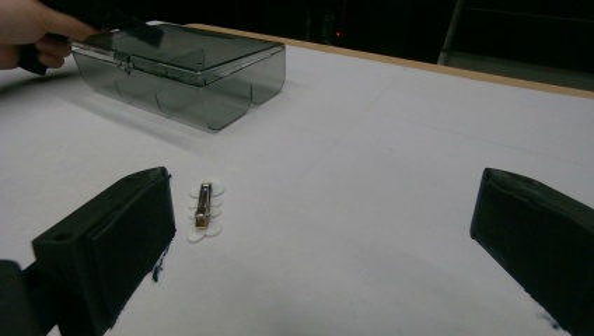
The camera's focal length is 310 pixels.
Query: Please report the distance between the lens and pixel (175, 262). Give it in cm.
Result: Roughly 15.7 cm.
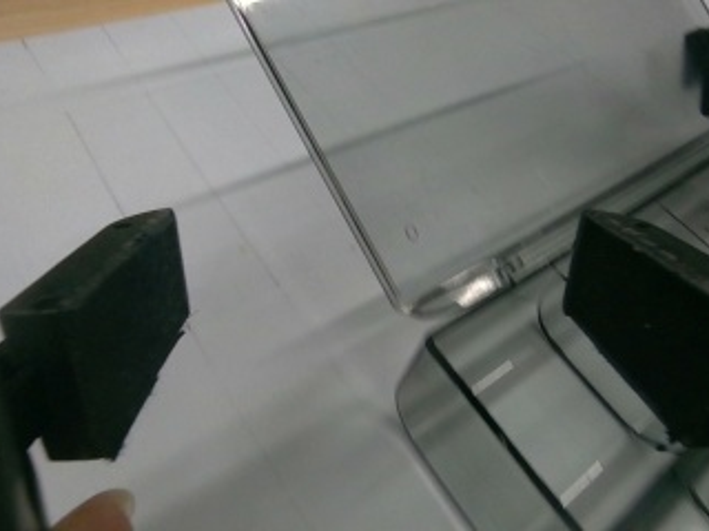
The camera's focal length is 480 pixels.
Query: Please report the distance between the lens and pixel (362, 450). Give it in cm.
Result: Roughly 13.1 cm.
